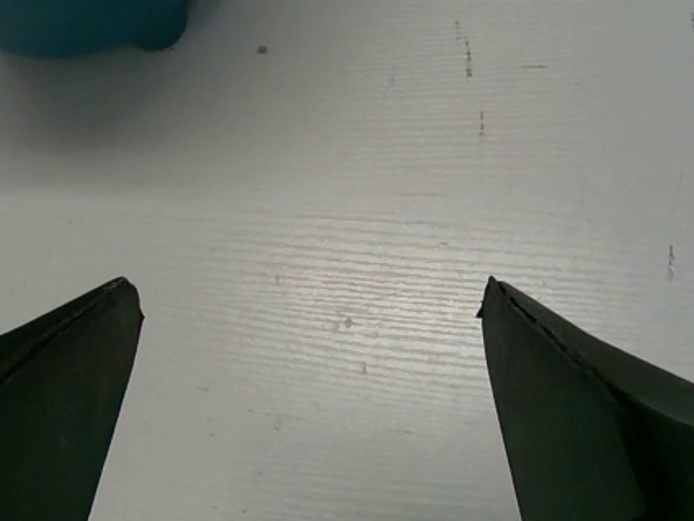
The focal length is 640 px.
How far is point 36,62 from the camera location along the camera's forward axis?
37.8 centimetres

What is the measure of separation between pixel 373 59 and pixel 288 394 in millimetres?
174

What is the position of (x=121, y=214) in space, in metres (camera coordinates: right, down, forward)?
(-0.121, -0.025, 0.340)

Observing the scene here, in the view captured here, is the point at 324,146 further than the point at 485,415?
Yes

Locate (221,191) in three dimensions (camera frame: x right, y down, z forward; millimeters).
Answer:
(-65, -36, 330)

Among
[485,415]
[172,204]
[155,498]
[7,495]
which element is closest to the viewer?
[7,495]

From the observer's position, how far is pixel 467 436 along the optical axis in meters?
0.277

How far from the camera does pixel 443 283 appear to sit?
29.4cm

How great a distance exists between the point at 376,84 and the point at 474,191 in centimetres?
7.8

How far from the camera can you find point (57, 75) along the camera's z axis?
0.372m

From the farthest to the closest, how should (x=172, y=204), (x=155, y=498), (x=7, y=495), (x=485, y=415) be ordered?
1. (x=172, y=204)
2. (x=155, y=498)
3. (x=485, y=415)
4. (x=7, y=495)

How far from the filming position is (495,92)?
31.0 cm

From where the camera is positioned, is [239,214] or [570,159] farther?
[239,214]

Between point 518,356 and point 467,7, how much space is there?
0.826 feet

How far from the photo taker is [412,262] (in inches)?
11.80

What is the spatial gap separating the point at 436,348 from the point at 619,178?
0.113 m

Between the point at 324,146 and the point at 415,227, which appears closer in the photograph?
the point at 415,227

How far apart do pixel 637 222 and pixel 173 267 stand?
0.222m

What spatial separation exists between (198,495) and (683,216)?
0.819 feet

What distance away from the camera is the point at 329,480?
286 millimetres

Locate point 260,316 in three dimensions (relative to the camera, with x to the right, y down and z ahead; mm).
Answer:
(-42, 27, 310)

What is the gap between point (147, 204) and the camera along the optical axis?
33.8cm

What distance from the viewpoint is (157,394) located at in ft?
1.024
